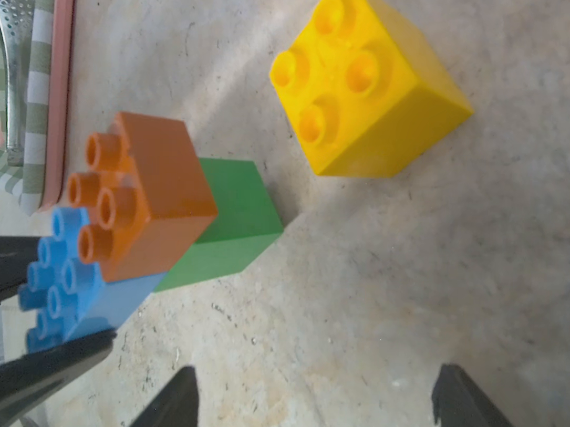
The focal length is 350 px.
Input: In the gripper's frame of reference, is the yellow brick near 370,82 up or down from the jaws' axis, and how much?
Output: Up: 7 centimetres.
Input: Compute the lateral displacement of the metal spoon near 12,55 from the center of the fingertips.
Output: Left: 31 centimetres.
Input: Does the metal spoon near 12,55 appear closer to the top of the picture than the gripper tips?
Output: Yes.
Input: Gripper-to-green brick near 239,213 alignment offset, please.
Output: Left: 3 centimetres, up: 2 centimetres.
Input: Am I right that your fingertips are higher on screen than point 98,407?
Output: Yes.
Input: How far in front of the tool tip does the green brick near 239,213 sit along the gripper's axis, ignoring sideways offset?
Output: 4 centimetres.
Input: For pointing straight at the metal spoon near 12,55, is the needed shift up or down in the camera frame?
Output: Up.
